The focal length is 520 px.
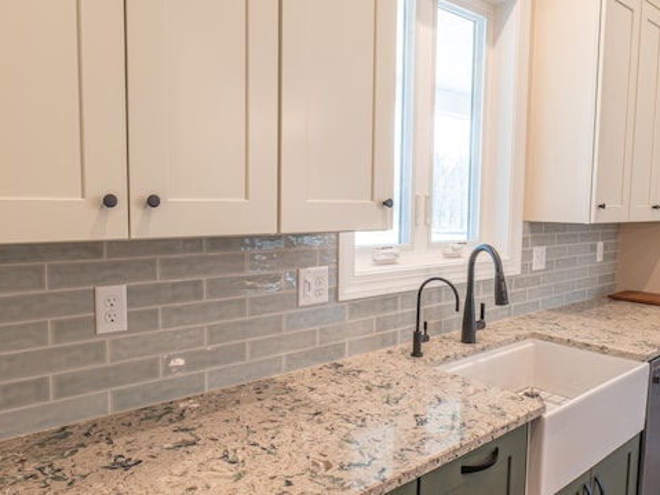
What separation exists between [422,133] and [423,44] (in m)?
0.35

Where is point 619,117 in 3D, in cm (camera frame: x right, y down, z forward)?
(136, -61, 244)

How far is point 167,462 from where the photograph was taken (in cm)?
106

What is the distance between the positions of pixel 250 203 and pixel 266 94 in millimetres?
240

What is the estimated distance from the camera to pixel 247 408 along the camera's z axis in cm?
135

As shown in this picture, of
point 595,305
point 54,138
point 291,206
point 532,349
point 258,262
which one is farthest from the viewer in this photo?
point 595,305

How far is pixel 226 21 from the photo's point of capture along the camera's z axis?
1046 mm

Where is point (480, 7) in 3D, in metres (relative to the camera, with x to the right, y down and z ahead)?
(0.68, -1.09, 2.34)

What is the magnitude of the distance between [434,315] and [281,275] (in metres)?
0.78

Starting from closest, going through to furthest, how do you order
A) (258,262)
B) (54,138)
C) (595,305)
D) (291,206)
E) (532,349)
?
1. (54,138)
2. (291,206)
3. (258,262)
4. (532,349)
5. (595,305)

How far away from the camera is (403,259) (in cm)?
211

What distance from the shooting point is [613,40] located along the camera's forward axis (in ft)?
7.66

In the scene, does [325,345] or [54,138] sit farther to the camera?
[325,345]

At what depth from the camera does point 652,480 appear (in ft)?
6.61

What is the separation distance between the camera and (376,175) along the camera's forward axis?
136 cm

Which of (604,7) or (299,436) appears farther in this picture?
(604,7)

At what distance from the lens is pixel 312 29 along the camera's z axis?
119 cm

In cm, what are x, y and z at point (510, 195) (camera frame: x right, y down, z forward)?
(85, -25, 244)

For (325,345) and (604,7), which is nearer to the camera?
(325,345)

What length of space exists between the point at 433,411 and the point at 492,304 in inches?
44.7

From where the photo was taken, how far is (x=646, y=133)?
2.66 meters

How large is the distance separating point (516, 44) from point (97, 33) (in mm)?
2009

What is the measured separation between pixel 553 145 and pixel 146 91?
2044mm
